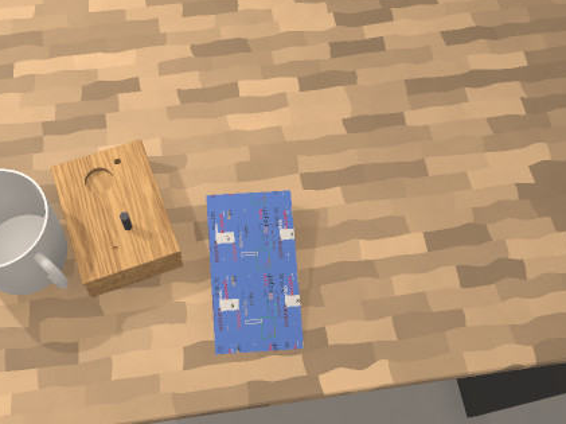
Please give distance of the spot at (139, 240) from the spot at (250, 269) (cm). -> 12
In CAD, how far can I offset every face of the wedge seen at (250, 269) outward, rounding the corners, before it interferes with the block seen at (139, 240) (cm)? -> 3
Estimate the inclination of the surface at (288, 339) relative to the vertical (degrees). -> 77
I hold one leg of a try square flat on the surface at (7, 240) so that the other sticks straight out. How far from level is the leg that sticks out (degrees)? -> 90
